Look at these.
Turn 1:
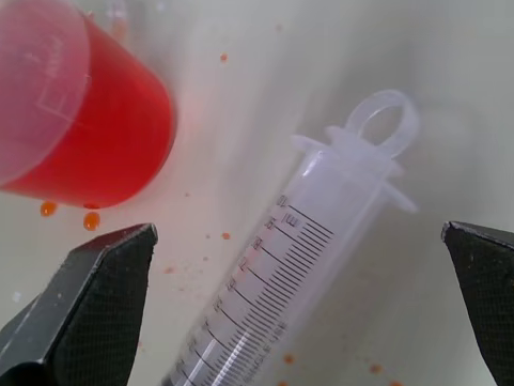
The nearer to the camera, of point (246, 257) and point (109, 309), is point (109, 309).
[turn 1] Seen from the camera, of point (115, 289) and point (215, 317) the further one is point (215, 317).
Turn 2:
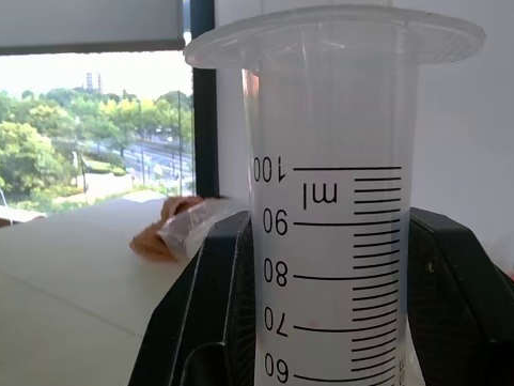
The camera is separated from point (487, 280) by 6.6 centimeters.
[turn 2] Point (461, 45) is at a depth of 8.6 centimeters.
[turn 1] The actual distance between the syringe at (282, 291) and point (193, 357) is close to 4.0 centimeters.
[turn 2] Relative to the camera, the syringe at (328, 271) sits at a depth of 7.9 centimeters.
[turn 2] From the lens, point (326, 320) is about 8.0 centimeters away.
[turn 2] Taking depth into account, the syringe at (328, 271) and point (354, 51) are 4.0 centimeters apart.
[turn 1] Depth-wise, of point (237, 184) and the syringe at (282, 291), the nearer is the syringe at (282, 291).
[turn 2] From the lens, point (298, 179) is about 7.9 centimeters away.
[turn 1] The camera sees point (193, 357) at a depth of 14.6 centimeters.
